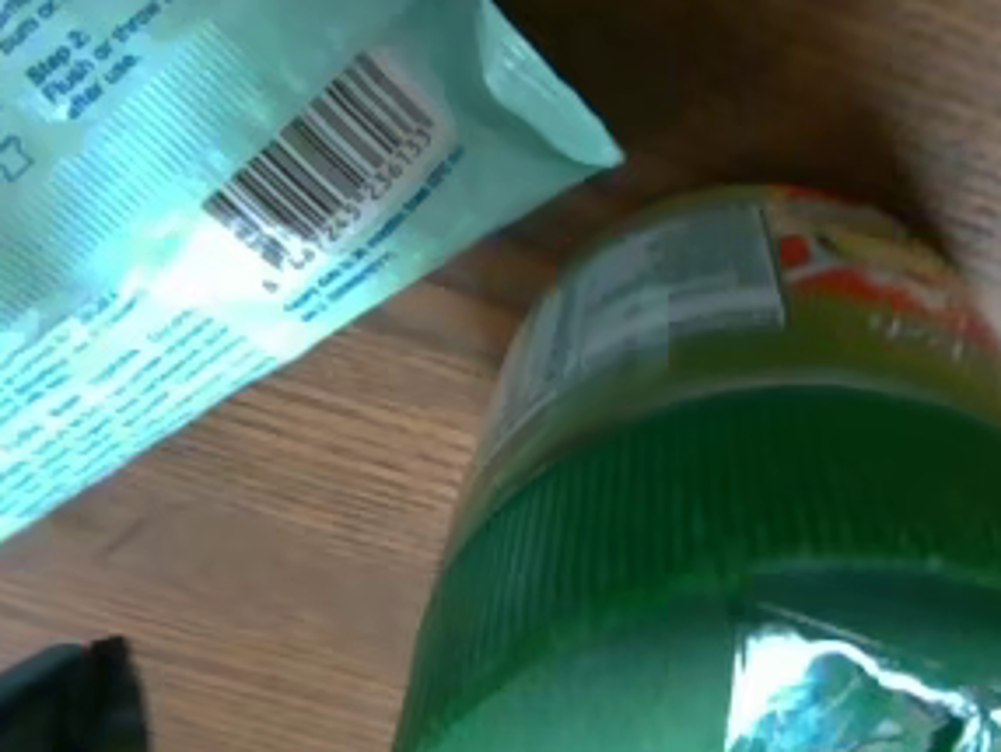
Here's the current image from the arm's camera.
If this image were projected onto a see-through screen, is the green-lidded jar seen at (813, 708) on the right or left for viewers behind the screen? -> Left.
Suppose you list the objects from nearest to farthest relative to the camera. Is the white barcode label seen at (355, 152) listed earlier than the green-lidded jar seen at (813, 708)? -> No.
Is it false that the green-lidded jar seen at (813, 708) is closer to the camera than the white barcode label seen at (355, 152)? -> No.
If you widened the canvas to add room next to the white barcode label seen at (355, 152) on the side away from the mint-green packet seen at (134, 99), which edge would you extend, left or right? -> Right.
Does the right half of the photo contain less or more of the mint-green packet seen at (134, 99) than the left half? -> Less.
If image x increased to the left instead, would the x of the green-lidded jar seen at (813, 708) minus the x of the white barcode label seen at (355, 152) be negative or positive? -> Negative.
